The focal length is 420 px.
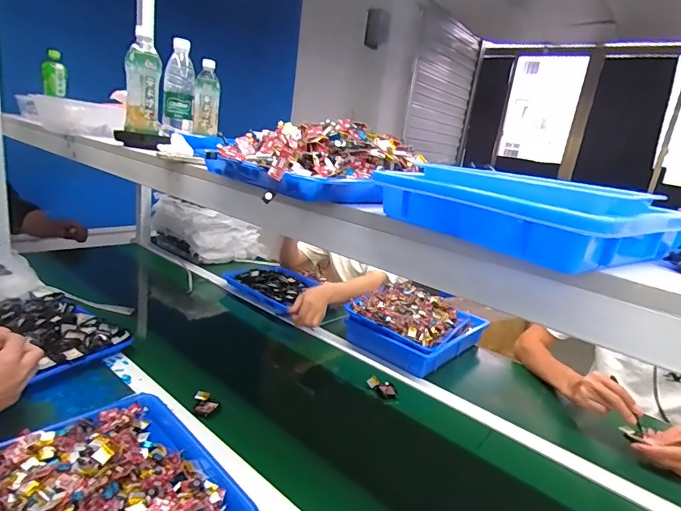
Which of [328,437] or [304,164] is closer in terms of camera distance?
[304,164]

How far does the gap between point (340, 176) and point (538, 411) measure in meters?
0.778

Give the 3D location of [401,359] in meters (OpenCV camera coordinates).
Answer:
(0.138, 0.235, 0.943)

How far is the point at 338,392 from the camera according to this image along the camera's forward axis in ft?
4.224

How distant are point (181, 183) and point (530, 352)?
865mm

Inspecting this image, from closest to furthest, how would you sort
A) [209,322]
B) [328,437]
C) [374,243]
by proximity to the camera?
[374,243]
[328,437]
[209,322]

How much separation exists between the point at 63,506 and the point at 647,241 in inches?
24.86

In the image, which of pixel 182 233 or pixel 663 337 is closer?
pixel 663 337

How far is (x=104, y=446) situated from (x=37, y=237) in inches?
60.42

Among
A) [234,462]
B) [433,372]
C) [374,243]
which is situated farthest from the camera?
[433,372]

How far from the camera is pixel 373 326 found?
3.199 ft

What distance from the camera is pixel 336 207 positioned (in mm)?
454

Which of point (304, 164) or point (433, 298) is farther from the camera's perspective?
point (433, 298)

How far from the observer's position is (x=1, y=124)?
48.27 inches

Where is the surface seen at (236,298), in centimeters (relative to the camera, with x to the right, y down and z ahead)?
(-28.8, 12.0, 115.9)

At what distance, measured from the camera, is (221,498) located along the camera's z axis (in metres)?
0.537

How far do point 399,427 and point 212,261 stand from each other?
0.790m

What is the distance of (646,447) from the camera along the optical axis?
717mm

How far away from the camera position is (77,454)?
55.1 cm

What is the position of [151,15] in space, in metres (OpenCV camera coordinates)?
(-0.589, -0.748, 1.303)

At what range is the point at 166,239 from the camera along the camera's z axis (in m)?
1.470

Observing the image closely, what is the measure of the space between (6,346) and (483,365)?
39.15 inches

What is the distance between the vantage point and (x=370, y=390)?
33.54 inches
